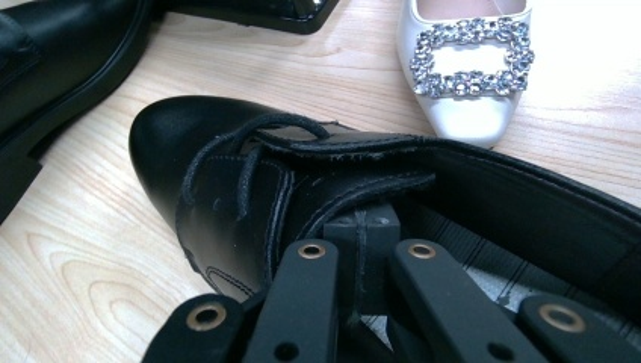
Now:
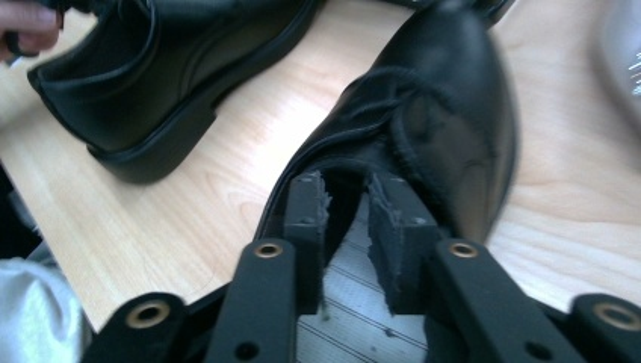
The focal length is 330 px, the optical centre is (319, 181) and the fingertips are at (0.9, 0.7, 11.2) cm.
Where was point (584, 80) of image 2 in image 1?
[390, 82]
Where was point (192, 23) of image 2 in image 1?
out of view
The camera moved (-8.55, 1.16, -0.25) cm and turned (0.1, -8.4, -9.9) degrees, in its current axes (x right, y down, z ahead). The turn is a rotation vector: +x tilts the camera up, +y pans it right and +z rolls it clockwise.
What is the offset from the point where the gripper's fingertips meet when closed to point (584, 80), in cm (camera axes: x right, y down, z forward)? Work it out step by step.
In image 1: (390, 82)
Lens distortion: small
With the camera's turn undone = (390, 82) rotated by (-0.1, 8.4, 9.9) degrees = (459, 97)
Shift in x = 459 - 584 = -125 px
Pixels from centre = 459 - 319 = 140 px
Depth = (focal length * move right - pixels from centre * move ahead) / shift = (330 * (-8.55) - 140 * (-0.25)) / (-125) = (-2821.5 - (-35)) / (-125) = -2786.5 / (-125) = 22.3 cm
Right of the camera ~ 18.1 cm
Down from the camera ~ -6.8 cm
Offset = (right, down, depth) - fingertips = (18.1, -6.8, 22.3) - (0.9, 0.7, 11.2) = (17.2, -7.5, 11.1) cm
Would the fingertips close on that exact spot? no
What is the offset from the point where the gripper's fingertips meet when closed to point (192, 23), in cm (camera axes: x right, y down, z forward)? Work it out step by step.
In image 1: out of view, so can't triangulate
Depth ~ 23.5 cm
Right of the camera = (x - centre x) * depth / focal length = (192 - 319) * 23.5 / 330 = -9.0 cm
Down from the camera = (y - centre y) * depth / focal length = (23 - 181) * 23.5 / 330 = -11.3 cm
Offset = (right, down, depth) - fingertips = (-9.0, -11.3, 23.5) - (0.9, 0.7, 11.2) = (-9.9, -12.0, 12.3) cm
Would the fingertips close on that exact spot? no
